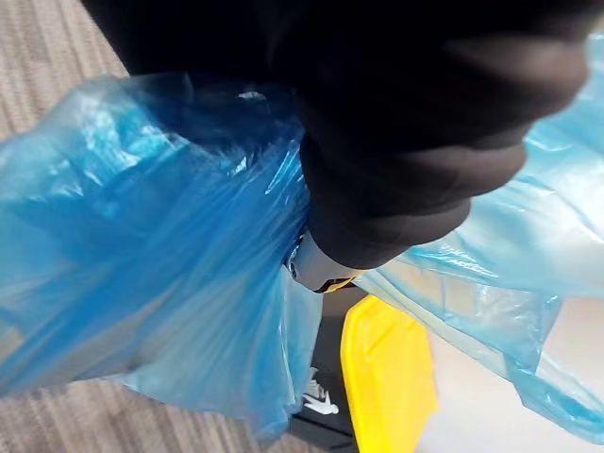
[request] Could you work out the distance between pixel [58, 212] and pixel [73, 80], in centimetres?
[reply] 59.8 centimetres
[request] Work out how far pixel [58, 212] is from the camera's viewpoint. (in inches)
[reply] 4.9 inches
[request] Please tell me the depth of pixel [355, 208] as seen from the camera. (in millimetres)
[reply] 85 millimetres
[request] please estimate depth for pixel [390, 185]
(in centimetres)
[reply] 7.0 centimetres
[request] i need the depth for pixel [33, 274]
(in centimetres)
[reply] 12.8 centimetres
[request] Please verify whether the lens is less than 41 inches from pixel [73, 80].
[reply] yes
